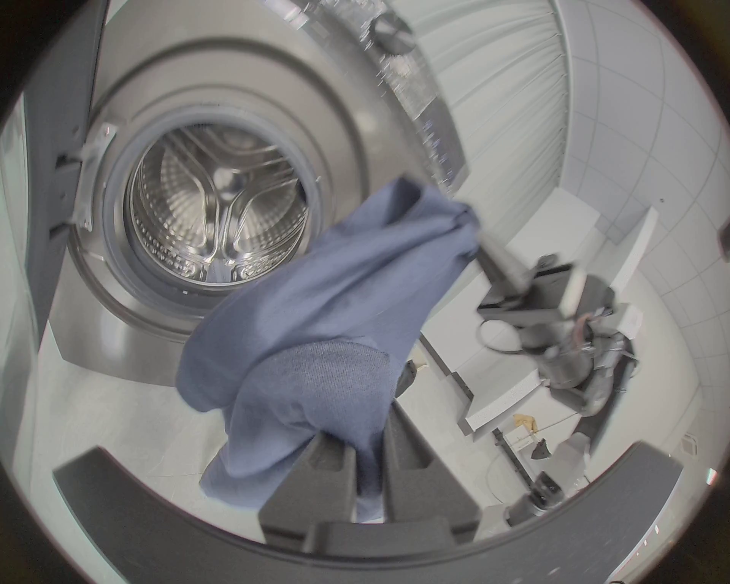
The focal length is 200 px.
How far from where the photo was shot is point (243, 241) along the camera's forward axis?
1.708 ft

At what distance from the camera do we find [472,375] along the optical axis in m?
2.154

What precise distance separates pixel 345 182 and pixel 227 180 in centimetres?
34.6

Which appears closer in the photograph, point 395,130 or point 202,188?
point 395,130

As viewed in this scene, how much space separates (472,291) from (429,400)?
56.98 inches

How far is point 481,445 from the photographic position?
142.9 centimetres

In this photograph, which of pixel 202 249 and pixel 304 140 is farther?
pixel 202 249

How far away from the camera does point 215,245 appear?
18.84 inches

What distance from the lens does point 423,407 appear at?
1285 mm

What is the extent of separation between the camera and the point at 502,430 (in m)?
1.778

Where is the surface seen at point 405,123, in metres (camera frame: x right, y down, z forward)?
(0.056, -0.230, 0.217)

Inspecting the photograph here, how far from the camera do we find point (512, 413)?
1.205 meters

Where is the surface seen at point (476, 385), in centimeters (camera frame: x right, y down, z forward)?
(139.7, 117.8, 211.0)

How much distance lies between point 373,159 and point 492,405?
72.01 inches

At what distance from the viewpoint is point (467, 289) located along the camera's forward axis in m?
2.280

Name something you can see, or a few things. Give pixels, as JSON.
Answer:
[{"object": "garment", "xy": [327, 304]}]

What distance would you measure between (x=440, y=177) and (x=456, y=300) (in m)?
2.286

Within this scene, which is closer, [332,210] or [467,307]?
[332,210]
